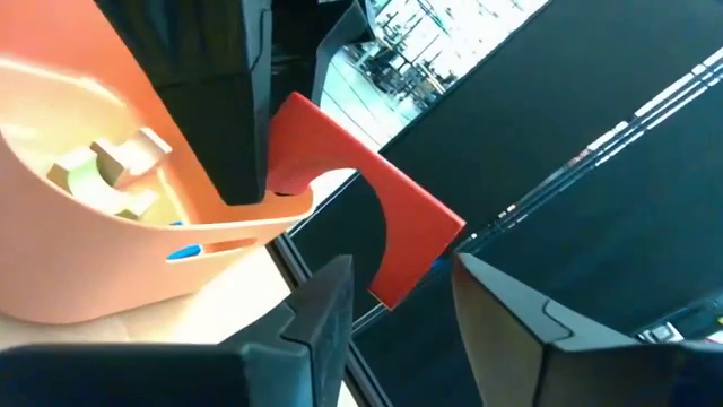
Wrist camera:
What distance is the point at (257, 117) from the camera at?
The depth is 0.098m.
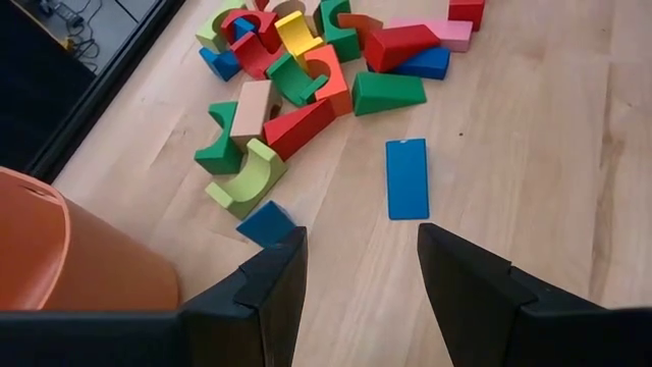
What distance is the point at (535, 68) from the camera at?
The depth is 0.279m.
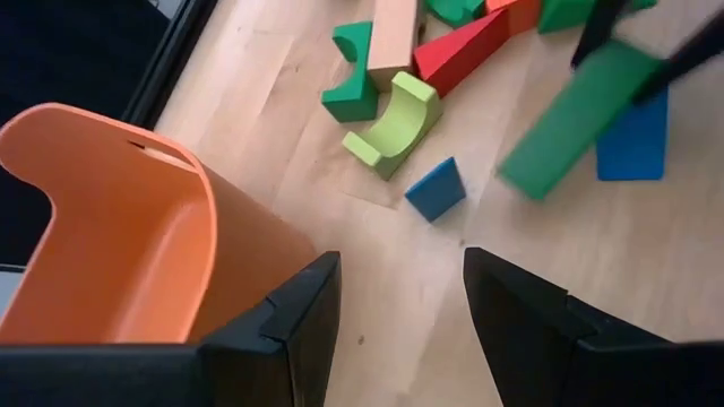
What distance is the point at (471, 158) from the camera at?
The depth is 0.229m.
